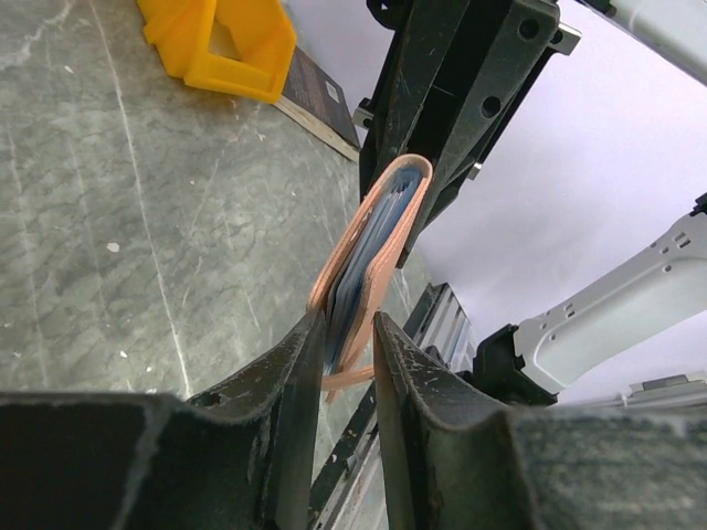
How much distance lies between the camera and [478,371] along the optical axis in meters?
0.455

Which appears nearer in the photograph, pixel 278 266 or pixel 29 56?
pixel 29 56

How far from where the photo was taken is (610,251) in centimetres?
64.2

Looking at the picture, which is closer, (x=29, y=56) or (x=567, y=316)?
(x=29, y=56)

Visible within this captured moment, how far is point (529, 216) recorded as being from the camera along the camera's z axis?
671 millimetres

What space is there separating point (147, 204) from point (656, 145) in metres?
0.626

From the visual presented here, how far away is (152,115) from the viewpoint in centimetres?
33.9

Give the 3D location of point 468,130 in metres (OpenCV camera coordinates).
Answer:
(0.052, -0.061, 0.191)

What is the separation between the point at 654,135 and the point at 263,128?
51.0cm

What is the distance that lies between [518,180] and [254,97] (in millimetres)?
422

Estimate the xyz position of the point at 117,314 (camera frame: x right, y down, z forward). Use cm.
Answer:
(-14.0, 2.8, 25.7)

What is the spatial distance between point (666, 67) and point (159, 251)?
0.633m

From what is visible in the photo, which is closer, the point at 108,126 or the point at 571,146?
the point at 108,126

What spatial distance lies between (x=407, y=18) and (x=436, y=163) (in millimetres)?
65

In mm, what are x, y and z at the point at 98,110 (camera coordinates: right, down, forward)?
(-177, -110, 299)

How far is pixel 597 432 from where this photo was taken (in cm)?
3.2

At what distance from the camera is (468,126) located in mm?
191

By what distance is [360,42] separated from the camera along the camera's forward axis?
67.4 centimetres

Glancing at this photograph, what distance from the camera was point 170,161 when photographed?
0.337m

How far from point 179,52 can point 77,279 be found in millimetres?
213

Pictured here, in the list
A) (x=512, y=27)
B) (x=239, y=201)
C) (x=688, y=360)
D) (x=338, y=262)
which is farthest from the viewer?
(x=688, y=360)

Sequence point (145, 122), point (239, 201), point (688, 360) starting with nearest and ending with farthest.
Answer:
point (145, 122) < point (239, 201) < point (688, 360)

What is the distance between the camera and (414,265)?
0.675m
